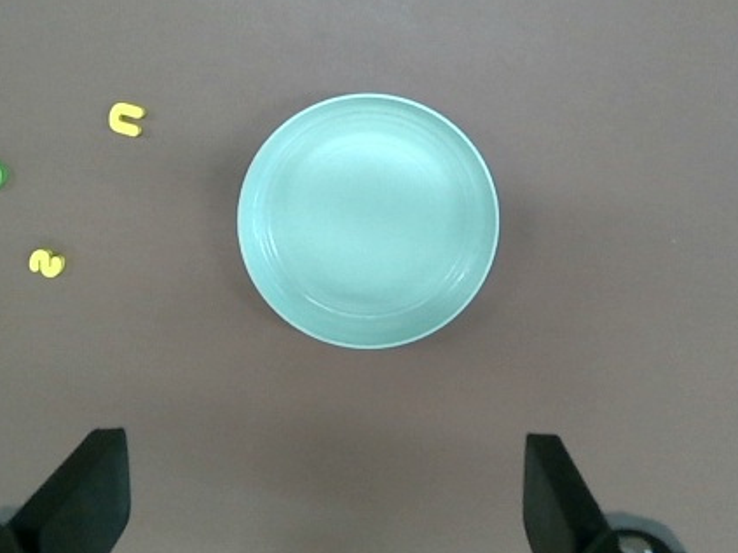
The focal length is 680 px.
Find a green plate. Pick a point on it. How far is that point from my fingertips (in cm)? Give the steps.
Where the fingertips would meet: pixel (333, 450), depth ≈ 16.4 cm
Green plate: pixel (369, 220), depth ≈ 53.4 cm
Ahead = object depth - fingertip depth = 53.4 - 16.4 = 37.0 cm
Right of the fingertips ≈ 0.4 cm
Down from the fingertips ≈ -4.7 cm
Straight-line distance = √(ahead² + right² + down²) = √(37.0² + 0.4² + (-4.7)²) = 37.3 cm
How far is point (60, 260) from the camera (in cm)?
54.1
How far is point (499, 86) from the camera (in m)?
0.52
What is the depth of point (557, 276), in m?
0.55
